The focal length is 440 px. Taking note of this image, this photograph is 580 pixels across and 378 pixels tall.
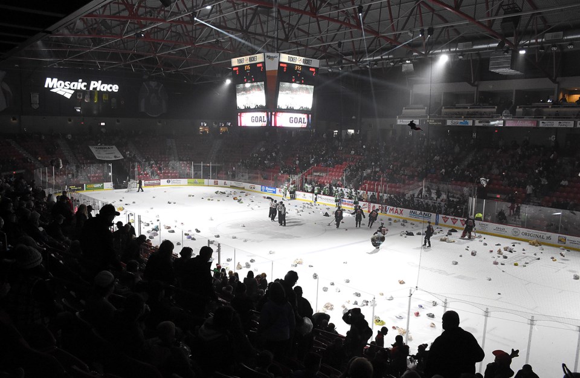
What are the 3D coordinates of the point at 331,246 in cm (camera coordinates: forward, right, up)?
(1864, 179, -245)

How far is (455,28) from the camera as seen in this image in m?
23.9

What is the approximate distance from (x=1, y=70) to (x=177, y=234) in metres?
24.8

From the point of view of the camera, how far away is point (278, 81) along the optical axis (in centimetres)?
2170

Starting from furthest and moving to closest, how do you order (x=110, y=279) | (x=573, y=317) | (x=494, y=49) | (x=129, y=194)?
(x=129, y=194), (x=494, y=49), (x=573, y=317), (x=110, y=279)

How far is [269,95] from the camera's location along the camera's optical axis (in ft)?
72.6

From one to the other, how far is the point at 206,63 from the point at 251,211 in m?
13.0

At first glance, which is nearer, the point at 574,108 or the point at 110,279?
the point at 110,279

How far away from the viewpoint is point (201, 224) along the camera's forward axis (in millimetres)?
22328

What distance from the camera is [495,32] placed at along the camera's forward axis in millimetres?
19656

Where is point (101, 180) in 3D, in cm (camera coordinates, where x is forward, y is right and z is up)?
(3409, -1471, 66)

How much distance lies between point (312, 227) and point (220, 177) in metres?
17.9

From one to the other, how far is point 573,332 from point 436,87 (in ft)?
82.6

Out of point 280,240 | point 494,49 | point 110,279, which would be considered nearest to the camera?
point 110,279

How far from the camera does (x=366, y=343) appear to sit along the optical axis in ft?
20.0

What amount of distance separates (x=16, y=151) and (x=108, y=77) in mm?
10449

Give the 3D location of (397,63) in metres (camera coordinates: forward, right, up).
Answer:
(31.14, 7.65, 8.97)

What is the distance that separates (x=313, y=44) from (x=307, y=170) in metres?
10.4

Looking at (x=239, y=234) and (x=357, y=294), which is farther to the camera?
(x=239, y=234)

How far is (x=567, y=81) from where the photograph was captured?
2692cm

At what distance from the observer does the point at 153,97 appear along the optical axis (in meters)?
41.7

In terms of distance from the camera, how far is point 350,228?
22.7 meters
